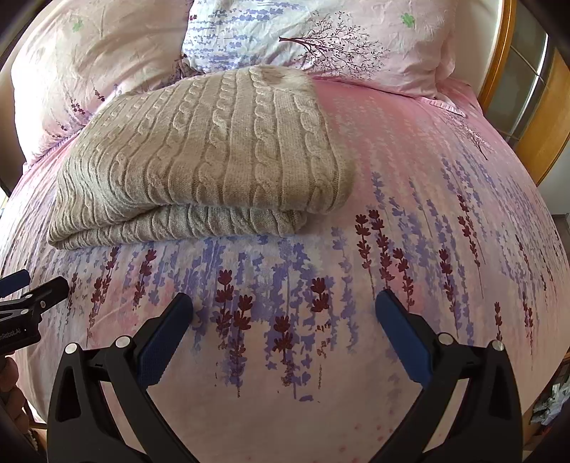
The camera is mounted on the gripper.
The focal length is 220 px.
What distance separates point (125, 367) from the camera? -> Its depth is about 46 mm.
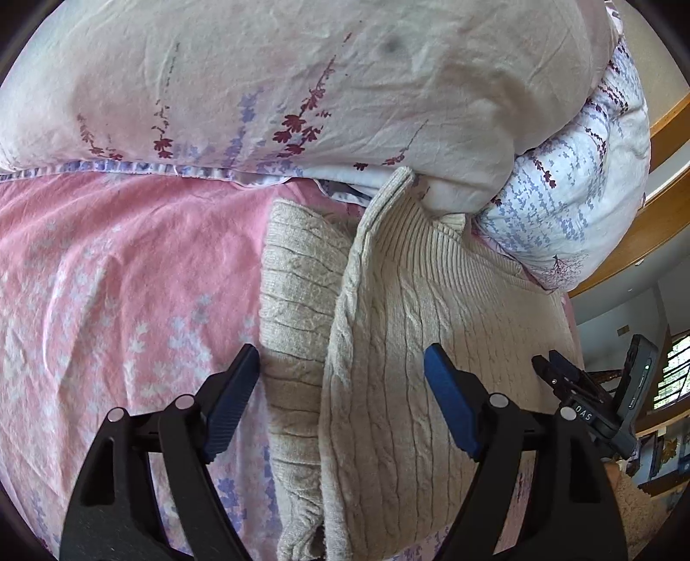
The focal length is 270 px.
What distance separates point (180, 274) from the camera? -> Its depth is about 114 mm.
